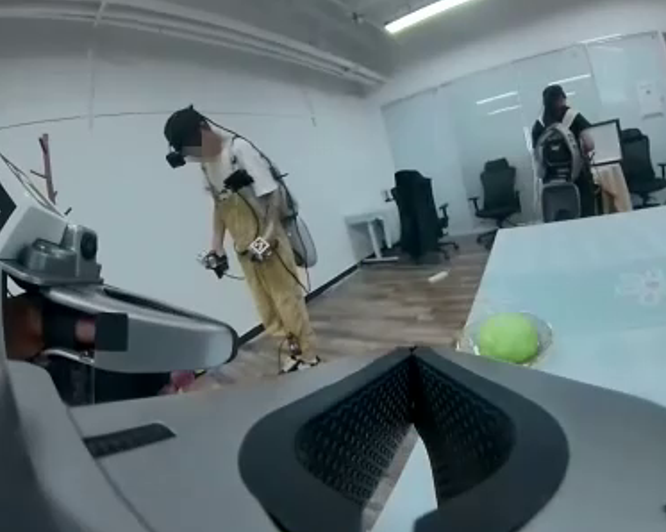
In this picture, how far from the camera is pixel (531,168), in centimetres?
Depth: 273.1cm.
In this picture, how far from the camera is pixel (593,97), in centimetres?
Depth: 185.3cm.
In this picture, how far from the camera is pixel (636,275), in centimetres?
Depth: 34.0cm.
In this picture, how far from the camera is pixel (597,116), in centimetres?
Depth: 192.1cm.
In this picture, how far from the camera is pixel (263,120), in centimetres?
Depth: 272.0cm.
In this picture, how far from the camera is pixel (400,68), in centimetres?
Depth: 335.5cm.
